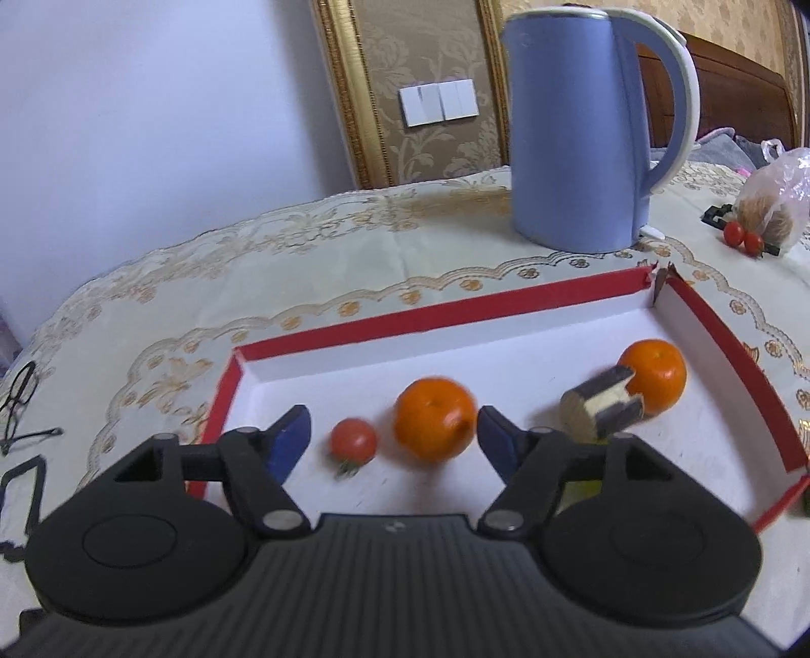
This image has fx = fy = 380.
### Estimate the orange's real width, not how big it looks in the image. Answer in centimeters.
4.3 centimeters.

### For this image, determine the depth of the orange. Answer in centimeters.
17.0 centimeters.

### Of the two, the small red tomato and the blue kettle, which one is farther back?
The blue kettle.

### Find the distance between the red tray and the camera. Answer in centimeters.
23.9 centimeters.

### What's the 3D distance the orange seen at (436, 425) to the small red tomato seen at (353, 441) (centimeters)?
4.3 centimeters.

